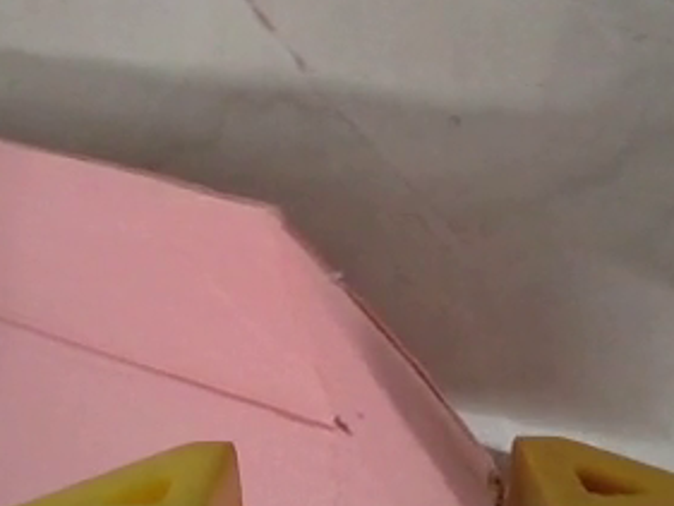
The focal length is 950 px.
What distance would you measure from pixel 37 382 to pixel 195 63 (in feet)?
0.23

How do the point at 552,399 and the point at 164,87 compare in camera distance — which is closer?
the point at 552,399

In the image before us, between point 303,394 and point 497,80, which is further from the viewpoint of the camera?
point 303,394

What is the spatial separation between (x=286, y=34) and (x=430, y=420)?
0.185ft

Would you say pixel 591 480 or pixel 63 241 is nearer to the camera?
pixel 591 480

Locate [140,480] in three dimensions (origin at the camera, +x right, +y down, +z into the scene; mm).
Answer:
(-17, 20, 85)

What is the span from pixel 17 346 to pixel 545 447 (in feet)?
0.39

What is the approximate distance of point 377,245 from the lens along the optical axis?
0.435 feet

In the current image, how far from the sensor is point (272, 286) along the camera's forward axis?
137mm

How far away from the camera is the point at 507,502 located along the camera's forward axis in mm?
96

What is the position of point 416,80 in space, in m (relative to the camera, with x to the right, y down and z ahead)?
(0.010, -0.023, 0.123)

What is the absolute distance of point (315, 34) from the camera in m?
0.13

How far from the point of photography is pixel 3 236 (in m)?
0.17

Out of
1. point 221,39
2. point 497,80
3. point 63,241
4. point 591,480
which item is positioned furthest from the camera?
point 63,241

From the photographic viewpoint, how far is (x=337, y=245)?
0.447 ft

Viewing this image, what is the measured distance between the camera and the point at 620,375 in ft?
0.39

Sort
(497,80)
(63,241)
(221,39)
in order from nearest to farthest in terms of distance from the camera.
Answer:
1. (497,80)
2. (221,39)
3. (63,241)

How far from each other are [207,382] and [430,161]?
0.05 meters

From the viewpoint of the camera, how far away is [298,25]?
130mm

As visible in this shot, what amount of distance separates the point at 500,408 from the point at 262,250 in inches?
1.55

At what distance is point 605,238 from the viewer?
0.12 metres

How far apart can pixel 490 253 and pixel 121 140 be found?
0.215 feet

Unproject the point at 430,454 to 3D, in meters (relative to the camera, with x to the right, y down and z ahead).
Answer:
(0.013, 0.027, 0.129)
